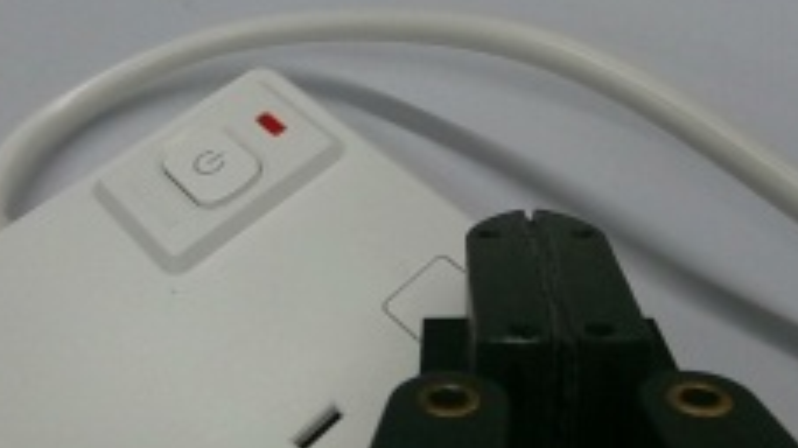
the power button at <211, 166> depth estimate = 13.6 cm.
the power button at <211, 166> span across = 1.3 cm.
